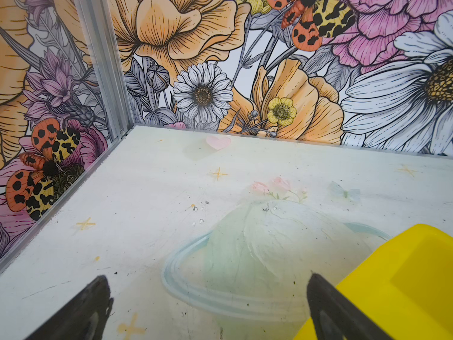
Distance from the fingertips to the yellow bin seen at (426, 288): 8.7 inches.
